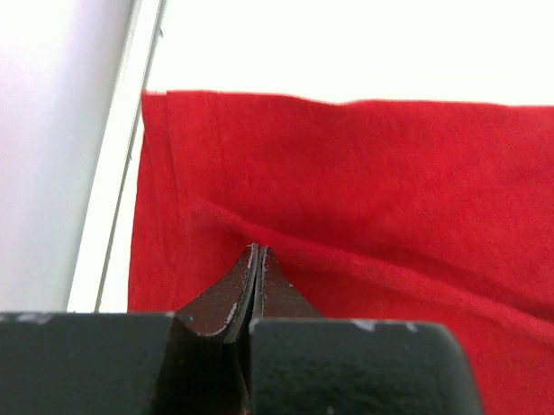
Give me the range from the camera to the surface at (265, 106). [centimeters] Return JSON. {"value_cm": 17.2}
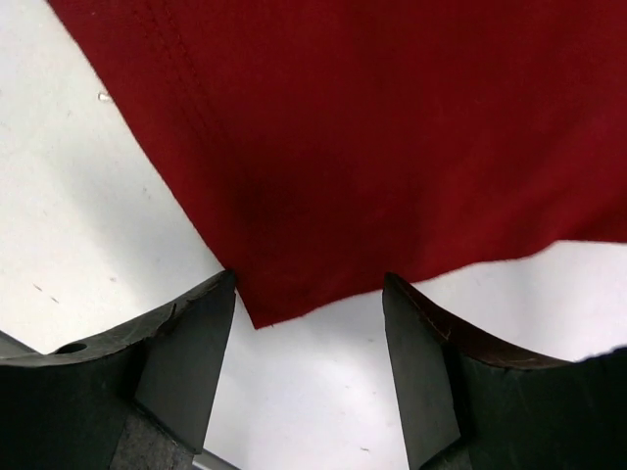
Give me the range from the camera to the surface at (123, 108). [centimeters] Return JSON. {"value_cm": 10.5}
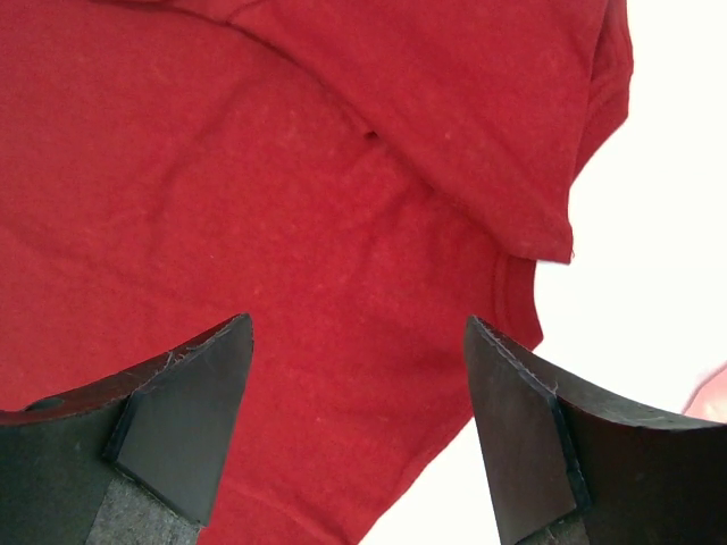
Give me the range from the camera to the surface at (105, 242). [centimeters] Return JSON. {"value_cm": 27.3}
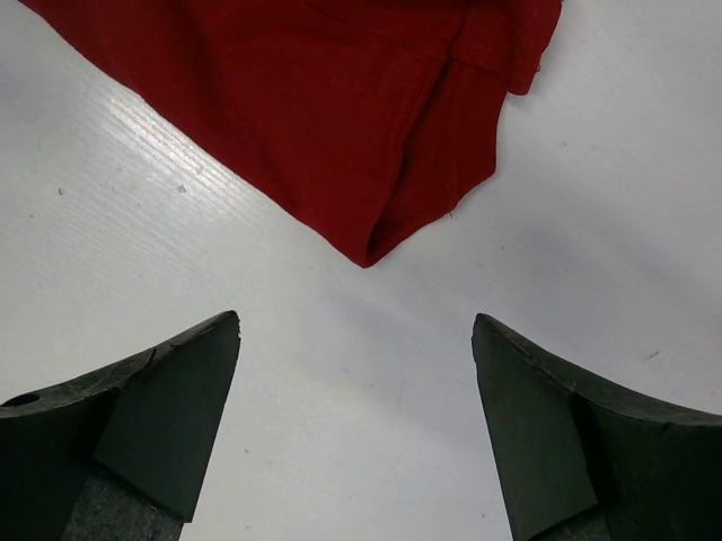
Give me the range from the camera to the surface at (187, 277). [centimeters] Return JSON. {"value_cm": 24.1}
